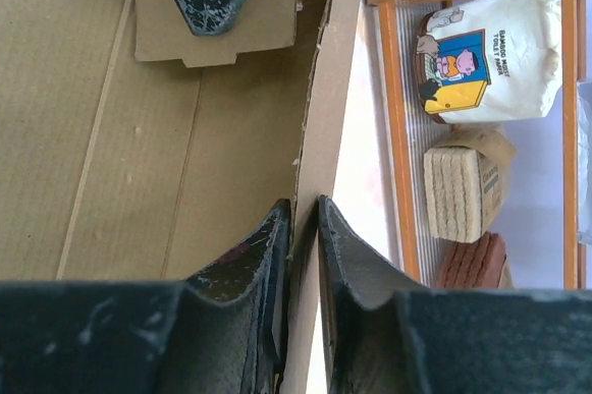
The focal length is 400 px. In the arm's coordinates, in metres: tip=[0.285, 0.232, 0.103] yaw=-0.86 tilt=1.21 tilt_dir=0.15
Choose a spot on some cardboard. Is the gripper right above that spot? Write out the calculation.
Cardboard: at (135, 169)
Where the gripper would land: (162, 196)
Error right in the image ≈ -0.015 m
Error up in the image ≈ 0.014 m
Image right, in the arm's axes = (cos(yaw), sin(yaw)) = (cos(-0.86), sin(-0.86)) = (0.652, -0.758)
Image up, in the arm's axes = (-sin(yaw), cos(yaw)) = (0.758, 0.652)
Move = error right · image right + error up · image up = -0.015 · (0.652, -0.758) + 0.014 · (0.758, 0.652) = (0.001, 0.020) m
New position = tip + move = (0.285, 0.232) + (0.001, 0.020) = (0.286, 0.252) m
Distance to move = √(0.001² + 0.020²) = 0.02002 m
Lined up (within 0.02 m)? 0.02002 ≥ 0.02, so no
